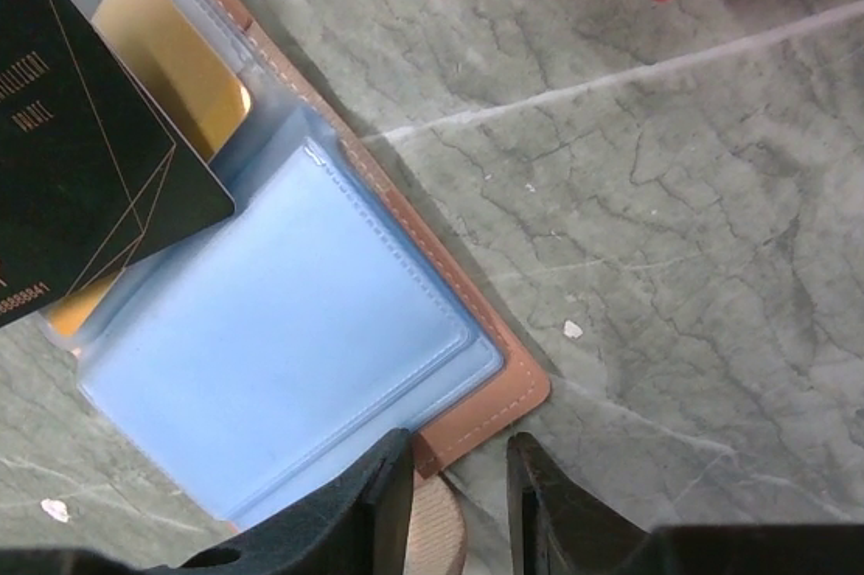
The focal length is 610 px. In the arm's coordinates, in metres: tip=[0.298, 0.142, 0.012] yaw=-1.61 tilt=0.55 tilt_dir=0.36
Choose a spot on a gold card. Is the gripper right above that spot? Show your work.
Gold card: pixel (207, 100)
Spot straight below the gripper: (470, 435)
Error right in the image ≈ -0.054 m
Error up in the image ≈ 0.075 m
Image right, in the arm's axes = (cos(yaw), sin(yaw)) = (cos(-1.61), sin(-1.61)) = (-0.039, -0.999)
Image up, in the arm's axes = (-sin(yaw), cos(yaw)) = (0.999, -0.039)
Move = error right * image right + error up * image up = -0.054 * (-0.039, -0.999) + 0.075 * (0.999, -0.039) = (0.077, 0.051) m
Goal = tip + move = (0.298, 0.142) + (0.077, 0.051) = (0.375, 0.193) m
Distance to move = sqrt(0.077^2 + 0.051^2) = 0.092 m
Lined up (within 0.02 m)? 0.092 >= 0.02, so no
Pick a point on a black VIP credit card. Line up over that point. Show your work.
Black VIP credit card: pixel (89, 184)
Spot straight below the gripper: (470, 435)
Error right in the image ≈ -0.075 m
Error up in the image ≈ 0.059 m
Image right, in the arm's axes = (cos(yaw), sin(yaw)) = (cos(-1.61), sin(-1.61)) = (-0.039, -0.999)
Image up, in the arm's axes = (-sin(yaw), cos(yaw)) = (0.999, -0.039)
Move = error right * image right + error up * image up = -0.075 * (-0.039, -0.999) + 0.059 * (0.999, -0.039) = (0.062, 0.073) m
Goal = tip + move = (0.298, 0.142) + (0.062, 0.073) = (0.360, 0.215) m
Distance to move = sqrt(0.062^2 + 0.073^2) = 0.096 m
Lined up to begin with (within 0.02 m)? 0.096 >= 0.02, so no
